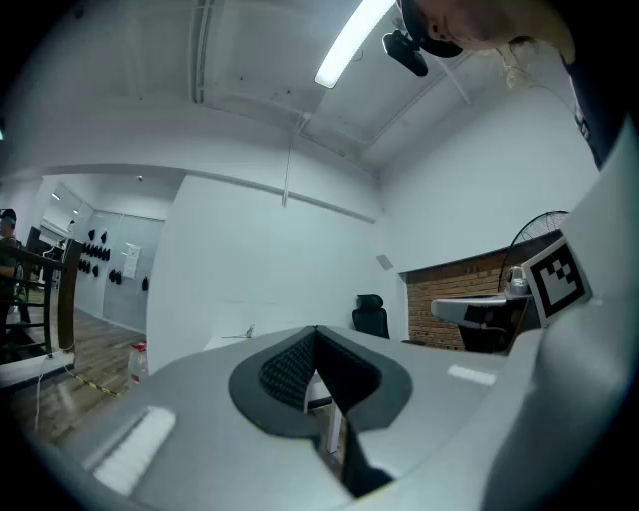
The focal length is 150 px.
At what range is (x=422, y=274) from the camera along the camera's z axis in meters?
1.631

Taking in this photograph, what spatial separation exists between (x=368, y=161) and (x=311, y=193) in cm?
145.9

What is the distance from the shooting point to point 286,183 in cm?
147.8

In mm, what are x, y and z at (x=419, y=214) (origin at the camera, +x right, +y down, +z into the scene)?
(1235, -504, 1640)

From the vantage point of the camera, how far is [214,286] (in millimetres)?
1011

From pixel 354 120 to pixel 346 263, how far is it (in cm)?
207.0

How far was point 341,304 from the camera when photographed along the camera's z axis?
1485 millimetres

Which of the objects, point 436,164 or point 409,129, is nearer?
point 436,164

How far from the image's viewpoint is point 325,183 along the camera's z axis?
1.749 metres

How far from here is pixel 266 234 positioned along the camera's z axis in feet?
4.305

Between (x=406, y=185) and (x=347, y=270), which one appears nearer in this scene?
(x=347, y=270)

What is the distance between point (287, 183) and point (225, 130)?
3.475 feet

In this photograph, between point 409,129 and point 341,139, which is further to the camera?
point 341,139

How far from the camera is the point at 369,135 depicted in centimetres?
190.2

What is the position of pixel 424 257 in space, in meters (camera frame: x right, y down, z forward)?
(1.189, 0.025, 1.519)

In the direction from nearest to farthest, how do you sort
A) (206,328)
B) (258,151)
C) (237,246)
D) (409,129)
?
(206,328)
(237,246)
(258,151)
(409,129)

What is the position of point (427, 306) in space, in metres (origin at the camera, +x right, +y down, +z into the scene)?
(1.242, 0.589, 1.484)

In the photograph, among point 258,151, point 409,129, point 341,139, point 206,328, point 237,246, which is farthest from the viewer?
point 341,139

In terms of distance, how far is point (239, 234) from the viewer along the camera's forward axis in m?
1.196

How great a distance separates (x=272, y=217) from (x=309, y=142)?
1346mm

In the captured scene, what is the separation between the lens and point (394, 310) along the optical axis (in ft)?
5.455

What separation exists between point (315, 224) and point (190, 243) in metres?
1.181

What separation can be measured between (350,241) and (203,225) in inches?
59.44
